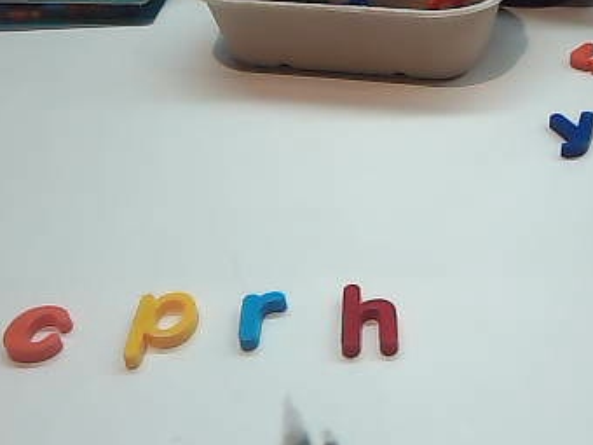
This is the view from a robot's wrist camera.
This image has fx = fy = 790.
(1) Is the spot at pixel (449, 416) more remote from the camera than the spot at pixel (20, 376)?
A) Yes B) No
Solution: B)
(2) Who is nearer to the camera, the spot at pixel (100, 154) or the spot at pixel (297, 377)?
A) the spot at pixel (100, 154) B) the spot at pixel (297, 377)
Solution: B)
